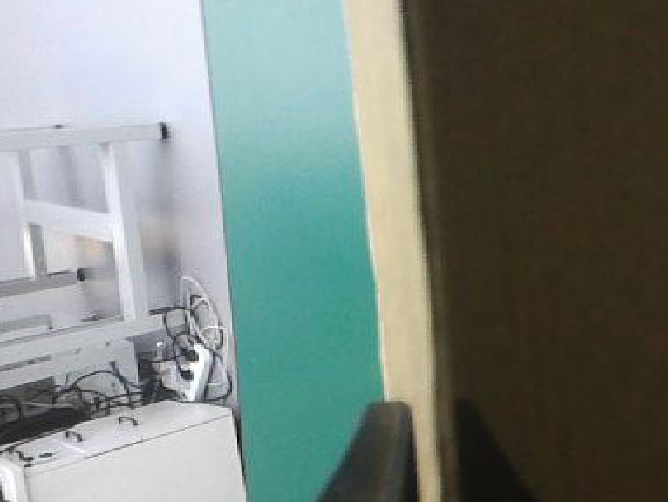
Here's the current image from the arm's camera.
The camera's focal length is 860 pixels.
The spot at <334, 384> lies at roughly 0.47 m from the camera.
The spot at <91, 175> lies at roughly 2.74 m from the camera.
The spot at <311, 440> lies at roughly 0.50 m from the camera.
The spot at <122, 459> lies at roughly 2.21 m from the camera.
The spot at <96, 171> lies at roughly 2.70 m from the camera.
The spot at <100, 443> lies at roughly 2.25 m from the camera.
